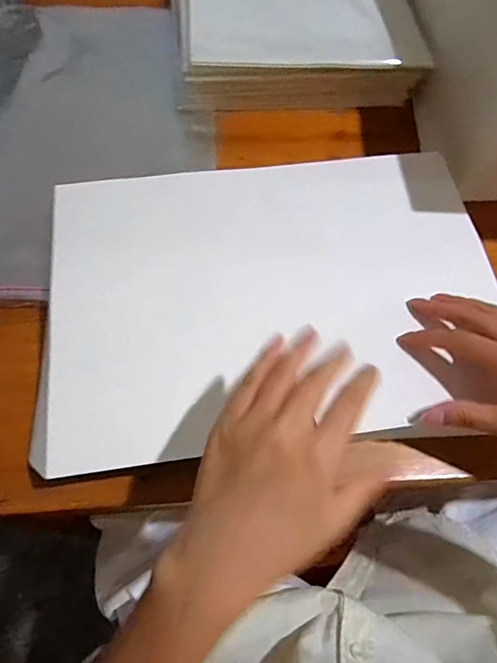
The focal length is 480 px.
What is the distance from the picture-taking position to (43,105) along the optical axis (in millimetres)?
582

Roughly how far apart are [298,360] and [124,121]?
0.46m

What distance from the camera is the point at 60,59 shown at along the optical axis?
584 mm

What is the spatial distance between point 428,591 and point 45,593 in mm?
919

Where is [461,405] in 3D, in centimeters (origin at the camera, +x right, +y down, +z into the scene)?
(15.2, 5.3, 34.4)

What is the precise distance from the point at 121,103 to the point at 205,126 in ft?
0.47

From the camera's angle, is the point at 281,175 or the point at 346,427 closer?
the point at 346,427

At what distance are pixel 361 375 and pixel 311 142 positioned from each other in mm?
359

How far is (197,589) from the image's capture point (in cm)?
24.0

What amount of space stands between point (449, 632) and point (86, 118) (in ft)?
2.27

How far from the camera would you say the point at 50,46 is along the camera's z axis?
0.58 metres

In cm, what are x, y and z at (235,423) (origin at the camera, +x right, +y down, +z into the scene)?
(-0.7, 4.9, 26.2)

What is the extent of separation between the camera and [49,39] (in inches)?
22.96

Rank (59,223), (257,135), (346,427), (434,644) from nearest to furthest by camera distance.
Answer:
1. (346,427)
2. (59,223)
3. (434,644)
4. (257,135)

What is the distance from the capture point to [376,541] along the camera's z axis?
59.7 centimetres

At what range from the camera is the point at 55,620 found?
3.552ft

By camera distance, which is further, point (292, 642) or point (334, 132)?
point (334, 132)

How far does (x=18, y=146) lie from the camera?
22.29 inches

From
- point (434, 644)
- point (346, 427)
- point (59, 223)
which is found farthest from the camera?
point (434, 644)

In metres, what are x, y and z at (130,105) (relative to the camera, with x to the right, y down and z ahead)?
(-0.149, -0.287, 0.601)

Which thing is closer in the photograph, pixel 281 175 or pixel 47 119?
pixel 281 175

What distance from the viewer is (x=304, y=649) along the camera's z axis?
1.403 ft

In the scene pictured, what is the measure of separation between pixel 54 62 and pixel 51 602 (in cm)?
108.0
